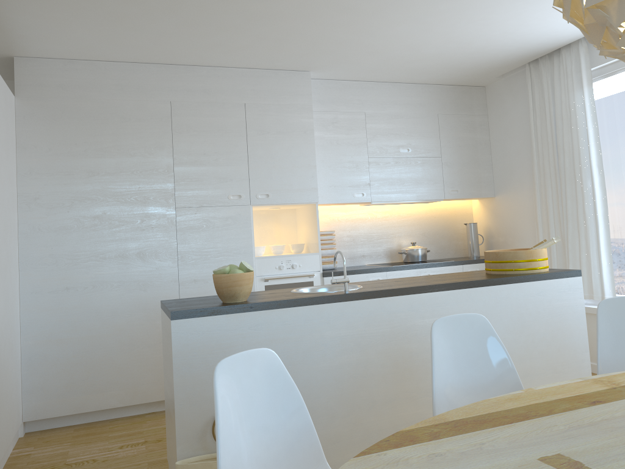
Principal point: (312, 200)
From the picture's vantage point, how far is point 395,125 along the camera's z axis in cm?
520

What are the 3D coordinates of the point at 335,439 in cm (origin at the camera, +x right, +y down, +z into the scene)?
(11, 117, 263)

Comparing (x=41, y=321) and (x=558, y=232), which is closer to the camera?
(x=41, y=321)

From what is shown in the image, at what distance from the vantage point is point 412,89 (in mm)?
5304

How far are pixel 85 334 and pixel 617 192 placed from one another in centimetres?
422

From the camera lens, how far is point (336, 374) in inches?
105

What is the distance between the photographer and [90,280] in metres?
3.98

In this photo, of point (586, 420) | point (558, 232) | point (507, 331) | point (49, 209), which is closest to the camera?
point (586, 420)

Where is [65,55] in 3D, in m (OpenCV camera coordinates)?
(-1.83, -1.07, 4.00)

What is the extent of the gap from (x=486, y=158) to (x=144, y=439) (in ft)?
13.2

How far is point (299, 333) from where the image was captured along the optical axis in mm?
2620

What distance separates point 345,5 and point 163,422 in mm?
3131

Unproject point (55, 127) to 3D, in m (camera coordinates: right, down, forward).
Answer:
(-1.90, -0.54, 3.99)

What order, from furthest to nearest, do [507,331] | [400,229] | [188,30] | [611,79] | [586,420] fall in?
[400,229] → [611,79] → [188,30] → [507,331] → [586,420]

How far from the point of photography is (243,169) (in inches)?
175

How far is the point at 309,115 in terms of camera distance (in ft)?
15.4

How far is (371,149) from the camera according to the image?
16.7 feet

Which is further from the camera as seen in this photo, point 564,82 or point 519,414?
point 564,82

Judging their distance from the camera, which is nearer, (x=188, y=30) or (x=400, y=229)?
(x=188, y=30)

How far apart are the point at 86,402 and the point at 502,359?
3083 mm

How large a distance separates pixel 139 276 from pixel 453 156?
10.4 ft

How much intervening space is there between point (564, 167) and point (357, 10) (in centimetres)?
230

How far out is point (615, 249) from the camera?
4.31m
